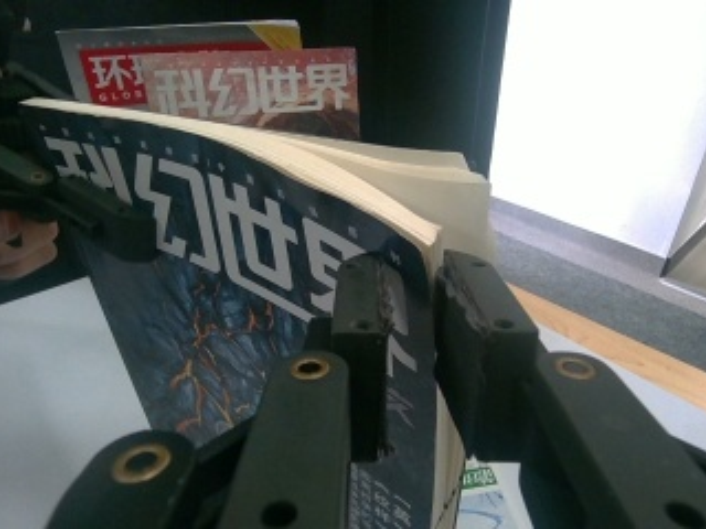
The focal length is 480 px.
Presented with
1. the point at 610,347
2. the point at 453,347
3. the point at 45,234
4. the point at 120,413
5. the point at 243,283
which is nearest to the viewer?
the point at 453,347

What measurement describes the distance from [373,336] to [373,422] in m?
0.015

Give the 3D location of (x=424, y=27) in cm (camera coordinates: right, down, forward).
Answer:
(22.2, -73.1, 146.3)

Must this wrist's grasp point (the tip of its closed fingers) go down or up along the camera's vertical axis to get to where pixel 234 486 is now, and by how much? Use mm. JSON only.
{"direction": "down", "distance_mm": 17}

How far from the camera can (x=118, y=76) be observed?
0.433m

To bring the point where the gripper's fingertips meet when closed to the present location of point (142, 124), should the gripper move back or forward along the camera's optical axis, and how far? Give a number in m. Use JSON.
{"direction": "forward", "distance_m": 0.056}

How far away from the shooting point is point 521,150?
189.1 centimetres

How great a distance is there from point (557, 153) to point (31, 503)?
72.83 inches

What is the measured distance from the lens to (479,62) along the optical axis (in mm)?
1403

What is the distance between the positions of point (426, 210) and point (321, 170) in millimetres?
32

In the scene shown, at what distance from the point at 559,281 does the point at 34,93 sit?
5.593 ft

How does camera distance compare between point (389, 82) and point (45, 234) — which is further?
point (389, 82)

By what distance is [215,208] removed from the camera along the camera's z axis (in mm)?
168

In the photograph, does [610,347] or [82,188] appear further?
[610,347]

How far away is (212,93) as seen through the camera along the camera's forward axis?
42.2 centimetres

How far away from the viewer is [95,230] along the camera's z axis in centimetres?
18.7

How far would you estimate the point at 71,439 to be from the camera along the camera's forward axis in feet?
1.275

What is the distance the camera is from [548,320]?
51.8cm

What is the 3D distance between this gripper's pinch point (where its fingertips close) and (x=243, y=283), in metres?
0.080

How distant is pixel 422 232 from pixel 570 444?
0.163 ft

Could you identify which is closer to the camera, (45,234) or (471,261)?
(471,261)

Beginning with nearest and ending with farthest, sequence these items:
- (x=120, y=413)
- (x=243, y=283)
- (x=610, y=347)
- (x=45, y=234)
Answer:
(x=243, y=283), (x=45, y=234), (x=120, y=413), (x=610, y=347)

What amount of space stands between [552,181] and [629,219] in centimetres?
31.5

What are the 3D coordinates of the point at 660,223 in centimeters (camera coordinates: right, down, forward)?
(106.0, -14.1, 160.3)

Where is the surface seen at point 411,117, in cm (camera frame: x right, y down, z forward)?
(20.5, -51.1, 166.1)

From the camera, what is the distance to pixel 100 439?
38.8 centimetres

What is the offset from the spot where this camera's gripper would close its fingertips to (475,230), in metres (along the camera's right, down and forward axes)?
(0.022, -0.016, 0.024)
